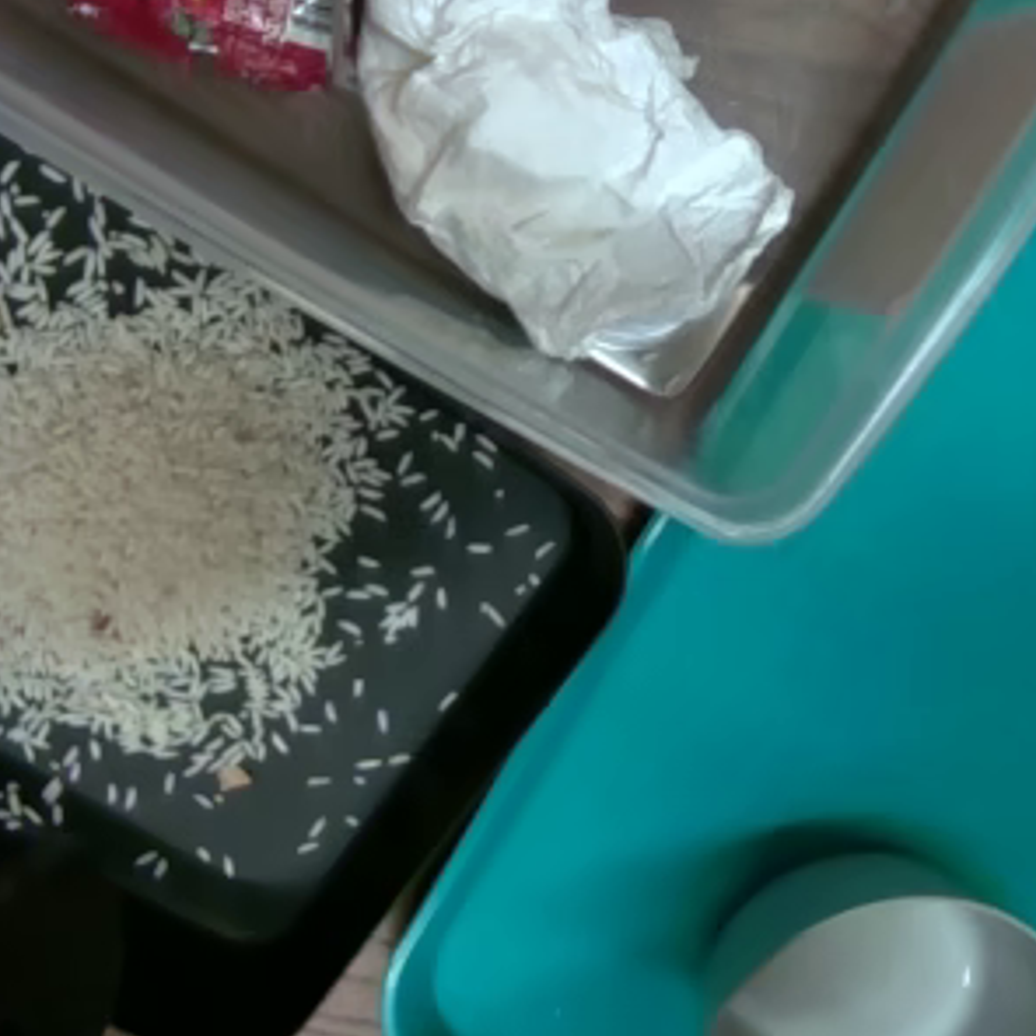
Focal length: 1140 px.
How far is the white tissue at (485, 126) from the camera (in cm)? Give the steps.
Actual size: about 6.6 cm
Opposite edges: (395, 193), (630, 21)
Apparent size = sqrt((630 - 395)^2 + (193 - 21)^2) = 291 px
Depth = focal length * actual size / apparent size = 1140 * 6.6 / 291 = 25.9 cm
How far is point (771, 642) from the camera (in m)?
0.338
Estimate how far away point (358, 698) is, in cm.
32.2
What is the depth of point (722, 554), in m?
0.329
